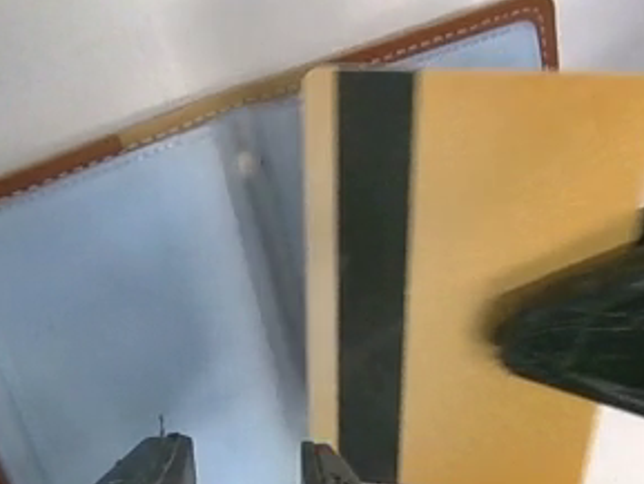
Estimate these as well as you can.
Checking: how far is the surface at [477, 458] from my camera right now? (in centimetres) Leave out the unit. 16.5
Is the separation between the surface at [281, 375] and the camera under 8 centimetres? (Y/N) N
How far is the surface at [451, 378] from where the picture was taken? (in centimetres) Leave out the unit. 15.9
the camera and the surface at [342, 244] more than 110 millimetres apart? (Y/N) Y
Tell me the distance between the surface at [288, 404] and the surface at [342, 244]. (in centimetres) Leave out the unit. 5.6
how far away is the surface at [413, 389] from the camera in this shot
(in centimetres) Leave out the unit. 16.1
